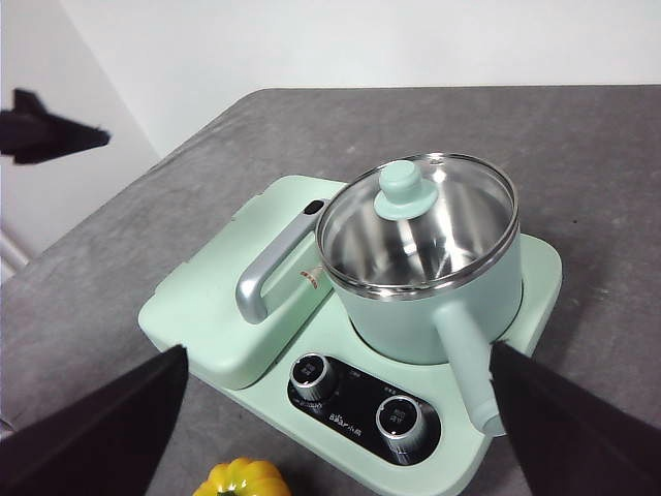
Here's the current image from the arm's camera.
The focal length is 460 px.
Who's farther from the camera here, the point at x=441, y=379 or the point at x=5, y=253?
A. the point at x=441, y=379 B. the point at x=5, y=253
B.
Who's farther from the camera here, the point at x=494, y=148 or the point at x=136, y=54?
A. the point at x=494, y=148 B. the point at x=136, y=54
B.
Who's farther from the camera here, the point at x=224, y=192 or the point at x=614, y=451?
A. the point at x=224, y=192 B. the point at x=614, y=451
A.
Determine whether the point at x=62, y=50 is located at a distance greater than 580 mm from the camera.
A. Yes B. No
A.
